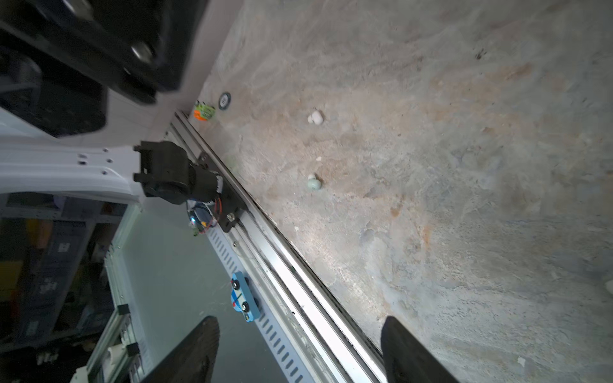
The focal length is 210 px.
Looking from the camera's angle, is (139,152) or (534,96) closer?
(534,96)

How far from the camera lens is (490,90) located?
0.239 metres

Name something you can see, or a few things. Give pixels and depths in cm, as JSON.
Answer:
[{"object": "loose mint earbud", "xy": [313, 182], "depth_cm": 34.3}, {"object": "white earbud", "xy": [315, 117], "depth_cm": 35.3}]

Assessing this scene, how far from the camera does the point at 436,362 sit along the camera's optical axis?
0.068 meters

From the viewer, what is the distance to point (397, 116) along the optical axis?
11.44 inches

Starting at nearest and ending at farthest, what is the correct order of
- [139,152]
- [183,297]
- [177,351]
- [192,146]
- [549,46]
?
[177,351]
[549,46]
[139,152]
[183,297]
[192,146]

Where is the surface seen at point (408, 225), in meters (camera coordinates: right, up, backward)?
(0.139, -0.026, -0.267)

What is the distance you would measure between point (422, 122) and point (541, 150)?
0.112 meters

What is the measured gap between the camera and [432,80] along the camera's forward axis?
0.893 ft

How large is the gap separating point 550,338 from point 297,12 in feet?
1.853

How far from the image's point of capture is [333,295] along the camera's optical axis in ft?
1.018

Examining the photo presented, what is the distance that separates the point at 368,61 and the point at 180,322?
0.608m

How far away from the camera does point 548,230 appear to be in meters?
0.201

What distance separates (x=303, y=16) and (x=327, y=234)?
390 millimetres

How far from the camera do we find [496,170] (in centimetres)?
22.7

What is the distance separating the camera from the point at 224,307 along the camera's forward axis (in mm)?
420

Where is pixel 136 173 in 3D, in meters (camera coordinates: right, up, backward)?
(-0.264, 0.046, -0.354)

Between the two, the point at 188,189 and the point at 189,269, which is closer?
the point at 188,189
